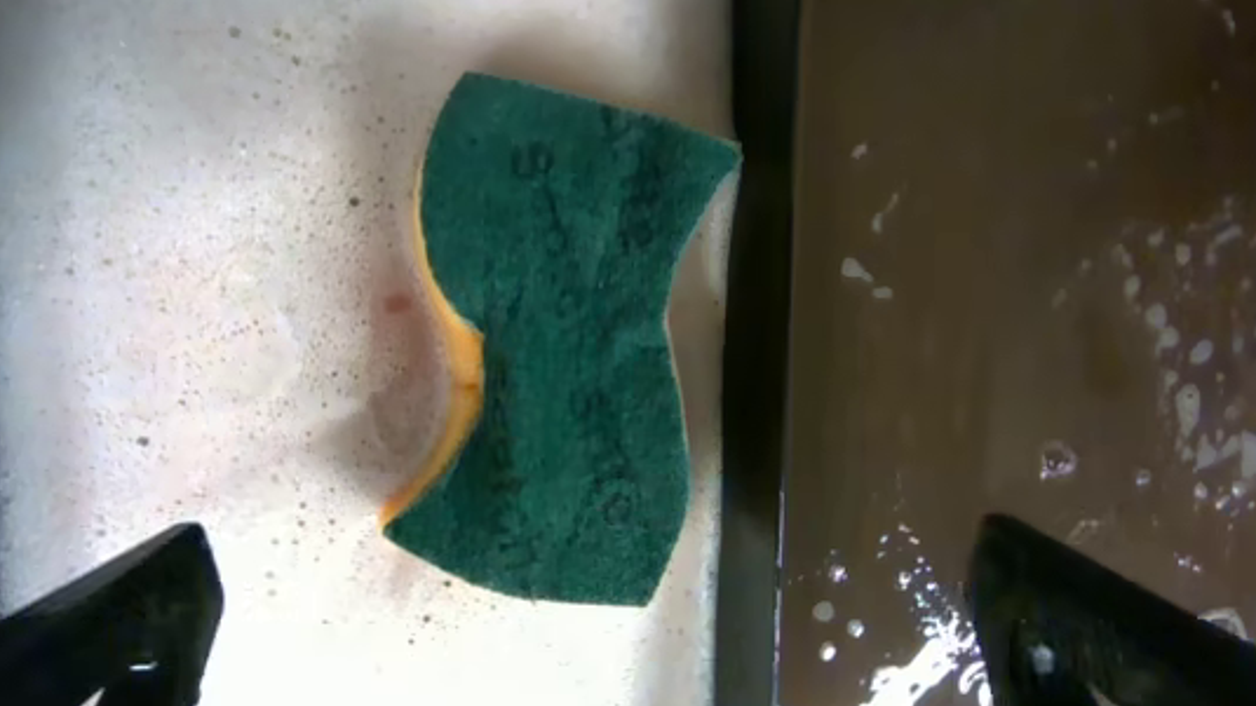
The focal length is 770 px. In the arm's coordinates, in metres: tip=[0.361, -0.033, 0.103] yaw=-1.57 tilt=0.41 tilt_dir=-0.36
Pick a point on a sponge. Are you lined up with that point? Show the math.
Sponge: pixel (548, 338)
Spot straight below the gripper: (540, 413)
Offset right in the picture ≈ 0.001 m
Offset up in the picture ≈ 0.017 m
Picture right, in the arm's axes = (cos(yaw), sin(yaw)) = (cos(-1.57), sin(-1.57)) = (0.001, -1.000)
Picture up, in the arm's axes = (-sin(yaw), cos(yaw)) = (1.000, 0.001)
Move = offset right × picture right + offset up × picture up = 0.001 × (0.001, -1.000) + 0.017 × (1.000, 0.001) = (0.017, -0.001) m
Goal = tip + move = (0.361, -0.033) + (0.017, -0.001) = (0.378, -0.034) m
Distance to move = √(0.017² + (-0.001)²) = 0.017 m
Lined up (within 0.02 m)? 0.017 < 0.02, so yes
